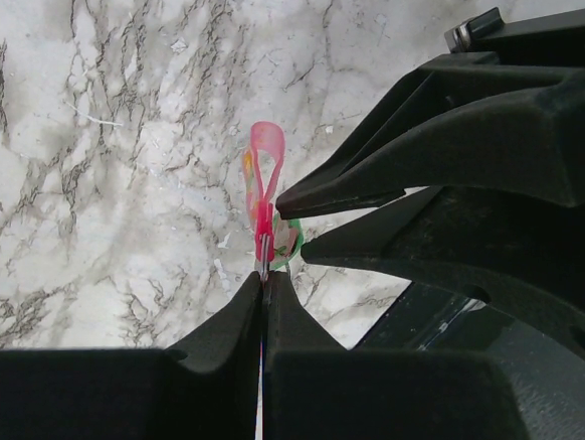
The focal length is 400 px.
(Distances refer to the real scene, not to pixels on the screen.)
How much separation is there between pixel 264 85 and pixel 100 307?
0.253 metres

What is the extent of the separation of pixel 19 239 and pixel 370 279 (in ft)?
1.024

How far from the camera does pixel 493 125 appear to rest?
8.1cm

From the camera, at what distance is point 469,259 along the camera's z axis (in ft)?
0.379

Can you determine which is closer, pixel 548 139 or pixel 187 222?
pixel 548 139

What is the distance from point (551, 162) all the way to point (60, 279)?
1.250 feet

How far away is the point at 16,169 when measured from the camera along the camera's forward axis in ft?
0.989

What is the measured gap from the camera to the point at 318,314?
38.9 centimetres

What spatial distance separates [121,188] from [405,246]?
25.4cm

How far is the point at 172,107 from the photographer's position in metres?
0.291

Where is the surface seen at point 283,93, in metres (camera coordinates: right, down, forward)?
(-0.006, -0.093, 0.294)

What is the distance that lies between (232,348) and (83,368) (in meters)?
0.046

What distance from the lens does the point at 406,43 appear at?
28.6 cm

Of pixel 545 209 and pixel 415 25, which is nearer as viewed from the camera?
pixel 545 209

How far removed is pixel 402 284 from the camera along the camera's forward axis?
381 mm

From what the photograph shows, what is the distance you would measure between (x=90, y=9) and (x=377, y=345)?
383 millimetres

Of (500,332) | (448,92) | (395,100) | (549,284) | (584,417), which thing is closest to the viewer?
(549,284)

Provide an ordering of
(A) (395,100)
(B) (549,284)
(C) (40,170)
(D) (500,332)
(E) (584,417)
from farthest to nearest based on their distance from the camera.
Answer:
(E) (584,417) > (D) (500,332) > (C) (40,170) > (A) (395,100) > (B) (549,284)

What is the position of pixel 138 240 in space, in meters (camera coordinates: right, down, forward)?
(-0.133, 0.017, 0.336)

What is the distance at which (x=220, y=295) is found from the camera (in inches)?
14.51

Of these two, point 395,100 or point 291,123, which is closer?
point 395,100

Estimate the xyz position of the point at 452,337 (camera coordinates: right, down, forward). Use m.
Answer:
(0.169, 0.124, 0.414)

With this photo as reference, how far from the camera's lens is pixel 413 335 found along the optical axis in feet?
1.343
